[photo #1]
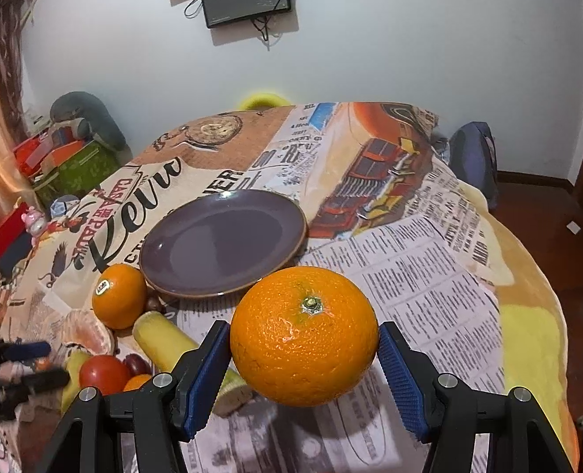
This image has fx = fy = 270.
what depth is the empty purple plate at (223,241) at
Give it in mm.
310mm from the camera.

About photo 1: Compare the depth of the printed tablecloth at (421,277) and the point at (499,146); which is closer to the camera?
Looks like the printed tablecloth at (421,277).

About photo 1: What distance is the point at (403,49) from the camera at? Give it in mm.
988mm, roughly.

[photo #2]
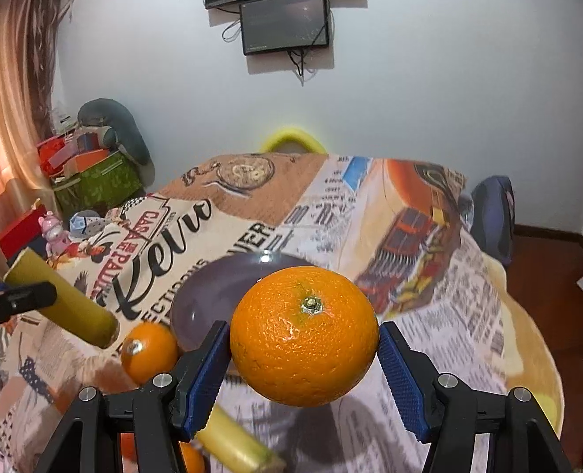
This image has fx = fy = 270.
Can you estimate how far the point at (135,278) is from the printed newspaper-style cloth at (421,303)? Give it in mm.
It comes to 395mm.

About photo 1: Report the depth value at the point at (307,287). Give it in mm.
The depth is 105mm.

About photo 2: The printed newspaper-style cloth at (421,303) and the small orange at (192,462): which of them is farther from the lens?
The farther one is the printed newspaper-style cloth.

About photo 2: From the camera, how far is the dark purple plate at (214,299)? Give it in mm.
Around 322mm.

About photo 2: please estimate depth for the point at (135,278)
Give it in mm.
Approximately 360mm.

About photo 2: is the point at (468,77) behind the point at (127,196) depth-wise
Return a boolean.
false

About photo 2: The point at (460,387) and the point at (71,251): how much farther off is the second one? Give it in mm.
328mm, approximately.

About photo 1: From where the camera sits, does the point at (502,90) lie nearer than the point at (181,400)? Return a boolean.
false

